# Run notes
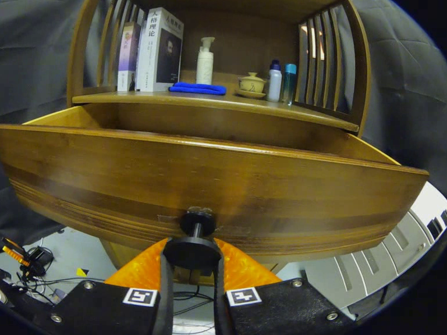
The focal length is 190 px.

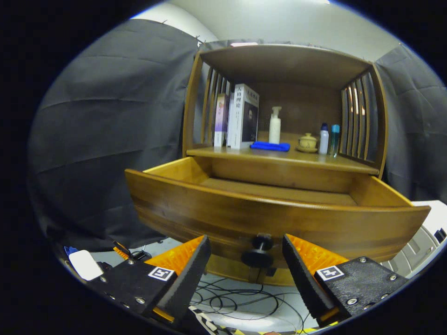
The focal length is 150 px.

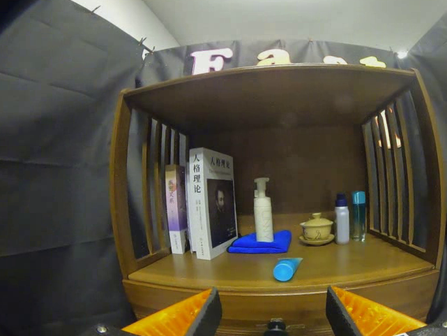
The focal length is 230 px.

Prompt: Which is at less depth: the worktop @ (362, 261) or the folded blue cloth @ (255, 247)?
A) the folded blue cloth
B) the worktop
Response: B

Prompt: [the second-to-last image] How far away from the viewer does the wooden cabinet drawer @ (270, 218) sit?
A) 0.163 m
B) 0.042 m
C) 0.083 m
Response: A

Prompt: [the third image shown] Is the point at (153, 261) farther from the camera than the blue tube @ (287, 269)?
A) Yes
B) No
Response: A

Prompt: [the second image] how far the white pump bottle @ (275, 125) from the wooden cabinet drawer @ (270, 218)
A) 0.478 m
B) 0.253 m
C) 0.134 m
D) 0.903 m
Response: A

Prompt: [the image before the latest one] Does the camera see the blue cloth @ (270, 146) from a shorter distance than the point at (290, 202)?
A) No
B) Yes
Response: A

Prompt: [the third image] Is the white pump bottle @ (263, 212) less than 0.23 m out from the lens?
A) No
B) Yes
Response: A

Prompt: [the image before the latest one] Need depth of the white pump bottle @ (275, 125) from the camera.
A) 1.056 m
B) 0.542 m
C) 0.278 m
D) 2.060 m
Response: B

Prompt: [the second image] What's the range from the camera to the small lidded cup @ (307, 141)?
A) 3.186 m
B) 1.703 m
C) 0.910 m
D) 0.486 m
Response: D

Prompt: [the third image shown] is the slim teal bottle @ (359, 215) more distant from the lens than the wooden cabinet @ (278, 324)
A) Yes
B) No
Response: A

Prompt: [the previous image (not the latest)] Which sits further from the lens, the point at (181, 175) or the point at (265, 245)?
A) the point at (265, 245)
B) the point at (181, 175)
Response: B

